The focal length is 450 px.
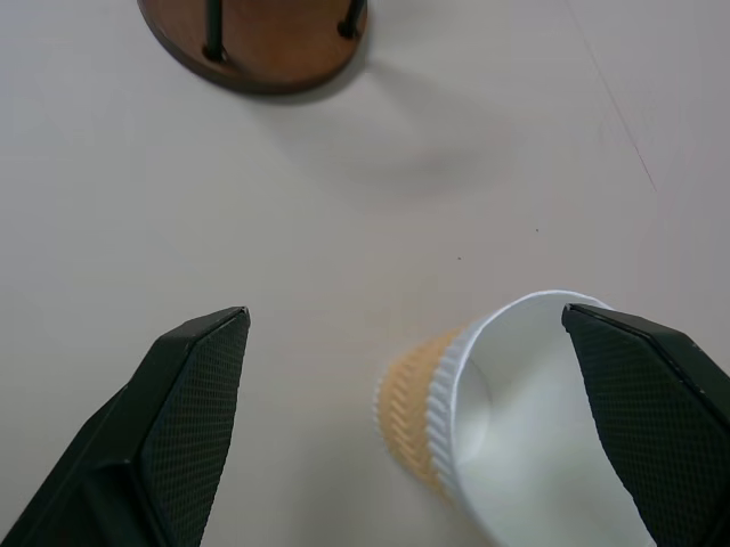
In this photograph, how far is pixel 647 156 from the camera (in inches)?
11.74

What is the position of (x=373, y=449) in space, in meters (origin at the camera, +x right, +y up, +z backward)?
(0.006, -0.073, -0.187)

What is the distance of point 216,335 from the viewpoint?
0.268 ft

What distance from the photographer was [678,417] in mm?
67

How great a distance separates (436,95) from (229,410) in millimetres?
211

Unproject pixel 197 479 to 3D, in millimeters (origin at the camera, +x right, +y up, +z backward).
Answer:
(-25, -32, -71)

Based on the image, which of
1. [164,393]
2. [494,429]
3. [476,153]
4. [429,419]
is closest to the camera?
[164,393]

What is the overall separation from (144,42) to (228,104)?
46 millimetres

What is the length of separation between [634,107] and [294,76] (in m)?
0.237

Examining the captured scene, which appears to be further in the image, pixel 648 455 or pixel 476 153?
pixel 476 153

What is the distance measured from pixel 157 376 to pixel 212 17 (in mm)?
181

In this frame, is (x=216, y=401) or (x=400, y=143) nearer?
(x=216, y=401)

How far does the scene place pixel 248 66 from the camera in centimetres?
21.0

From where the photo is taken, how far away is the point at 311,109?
22.2cm

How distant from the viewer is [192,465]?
0.225 feet

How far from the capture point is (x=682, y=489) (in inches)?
2.63

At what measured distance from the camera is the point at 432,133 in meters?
0.240

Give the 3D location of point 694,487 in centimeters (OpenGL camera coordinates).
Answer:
(4.9, -3.1, -6.4)

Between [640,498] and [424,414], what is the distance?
0.070 m

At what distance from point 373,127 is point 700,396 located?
0.196m

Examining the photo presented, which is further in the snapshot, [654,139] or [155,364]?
[654,139]

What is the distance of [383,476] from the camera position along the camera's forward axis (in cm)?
18.4

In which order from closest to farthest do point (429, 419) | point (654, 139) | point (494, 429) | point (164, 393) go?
point (164, 393)
point (429, 419)
point (494, 429)
point (654, 139)
